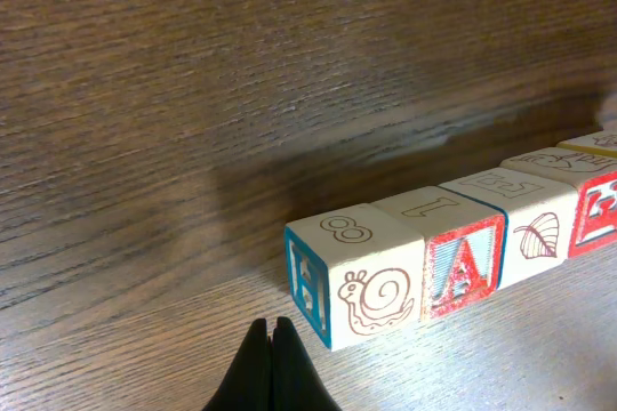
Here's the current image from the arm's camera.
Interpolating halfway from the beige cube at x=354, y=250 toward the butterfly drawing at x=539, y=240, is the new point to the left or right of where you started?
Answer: right
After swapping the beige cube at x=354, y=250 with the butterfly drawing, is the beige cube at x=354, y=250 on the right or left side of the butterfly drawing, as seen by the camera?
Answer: right
